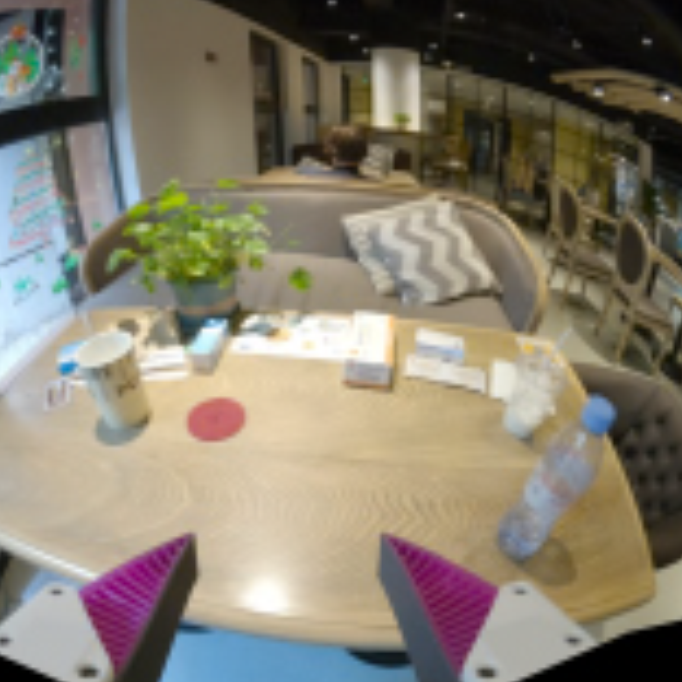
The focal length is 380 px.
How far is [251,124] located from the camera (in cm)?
317.5

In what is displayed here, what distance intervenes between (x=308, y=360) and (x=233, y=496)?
0.300m

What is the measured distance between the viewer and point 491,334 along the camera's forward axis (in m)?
0.799

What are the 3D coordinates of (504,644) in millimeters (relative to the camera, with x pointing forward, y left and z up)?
(63, -43, -69)

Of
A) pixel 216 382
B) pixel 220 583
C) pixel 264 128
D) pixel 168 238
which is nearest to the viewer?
pixel 220 583

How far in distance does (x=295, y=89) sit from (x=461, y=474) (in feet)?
16.608

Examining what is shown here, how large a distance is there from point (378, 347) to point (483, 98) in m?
6.257

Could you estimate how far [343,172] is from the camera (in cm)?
175.7

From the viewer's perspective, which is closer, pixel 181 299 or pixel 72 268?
pixel 181 299

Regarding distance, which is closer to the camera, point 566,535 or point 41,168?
point 566,535

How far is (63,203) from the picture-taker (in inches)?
51.90

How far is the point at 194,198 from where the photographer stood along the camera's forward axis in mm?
1637

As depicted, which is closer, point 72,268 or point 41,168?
point 41,168

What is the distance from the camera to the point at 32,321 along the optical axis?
3.995ft

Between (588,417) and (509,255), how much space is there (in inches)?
48.96

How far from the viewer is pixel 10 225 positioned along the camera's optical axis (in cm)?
101.2

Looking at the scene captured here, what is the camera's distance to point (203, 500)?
415 mm

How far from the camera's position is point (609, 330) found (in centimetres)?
251.6

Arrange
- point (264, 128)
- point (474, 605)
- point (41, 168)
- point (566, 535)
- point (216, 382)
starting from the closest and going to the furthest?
1. point (474, 605)
2. point (566, 535)
3. point (216, 382)
4. point (41, 168)
5. point (264, 128)

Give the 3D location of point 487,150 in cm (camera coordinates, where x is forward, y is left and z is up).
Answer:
(531.0, -245.4, 315.8)

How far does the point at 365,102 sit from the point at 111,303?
5.794 m

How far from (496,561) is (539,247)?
15.441 ft

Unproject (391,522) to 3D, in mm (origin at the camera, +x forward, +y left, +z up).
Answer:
(411, -64, -209)
